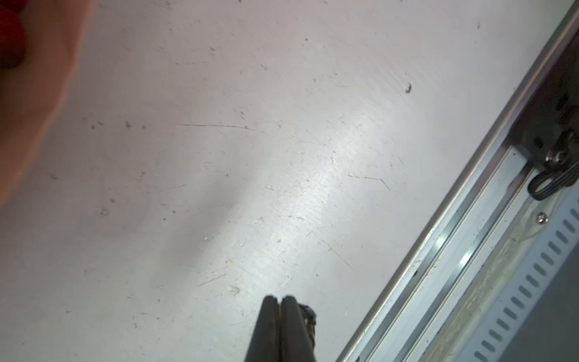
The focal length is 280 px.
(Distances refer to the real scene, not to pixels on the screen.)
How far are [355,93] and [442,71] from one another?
0.071m

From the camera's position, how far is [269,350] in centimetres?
7.3

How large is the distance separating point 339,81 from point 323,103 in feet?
0.062

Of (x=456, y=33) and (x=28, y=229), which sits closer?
(x=28, y=229)

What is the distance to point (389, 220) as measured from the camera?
223mm

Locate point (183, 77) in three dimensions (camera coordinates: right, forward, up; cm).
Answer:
(-6.8, 17.2, 6.2)

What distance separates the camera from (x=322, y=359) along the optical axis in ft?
0.766

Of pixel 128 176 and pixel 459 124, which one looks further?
pixel 459 124

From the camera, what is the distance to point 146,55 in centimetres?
16.4

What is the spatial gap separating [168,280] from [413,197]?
190 mm

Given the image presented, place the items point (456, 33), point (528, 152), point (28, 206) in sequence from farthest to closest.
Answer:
point (528, 152) → point (456, 33) → point (28, 206)

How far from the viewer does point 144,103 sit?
170 mm

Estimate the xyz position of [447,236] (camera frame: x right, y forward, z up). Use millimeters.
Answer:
(128, 238, -41)

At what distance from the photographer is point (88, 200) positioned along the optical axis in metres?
0.173

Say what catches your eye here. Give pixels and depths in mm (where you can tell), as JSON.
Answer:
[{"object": "metal rail", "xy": [458, 256], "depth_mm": 244}, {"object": "bowl", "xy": [58, 84]}]

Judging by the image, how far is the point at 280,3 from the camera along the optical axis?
17.6cm

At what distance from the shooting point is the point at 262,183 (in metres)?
0.196

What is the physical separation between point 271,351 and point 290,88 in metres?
0.152
